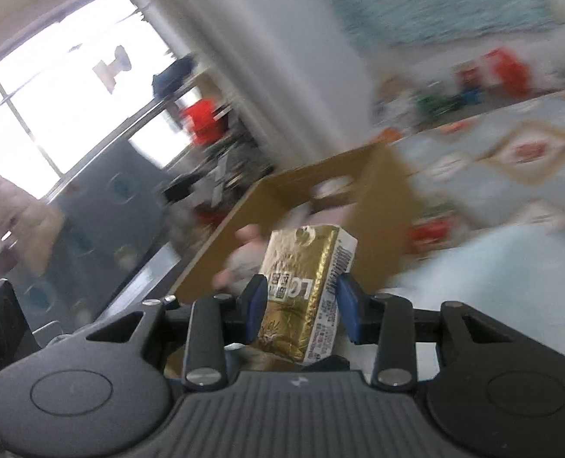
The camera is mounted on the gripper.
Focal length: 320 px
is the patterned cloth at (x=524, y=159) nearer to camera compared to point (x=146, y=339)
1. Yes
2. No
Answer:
2
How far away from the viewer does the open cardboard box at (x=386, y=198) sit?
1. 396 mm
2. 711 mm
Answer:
1
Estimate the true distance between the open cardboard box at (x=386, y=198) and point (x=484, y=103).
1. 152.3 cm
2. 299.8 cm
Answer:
1
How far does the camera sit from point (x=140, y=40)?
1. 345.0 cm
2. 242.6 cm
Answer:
2
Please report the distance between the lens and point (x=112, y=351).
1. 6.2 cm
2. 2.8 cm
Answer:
1
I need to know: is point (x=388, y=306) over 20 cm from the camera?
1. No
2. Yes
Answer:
1
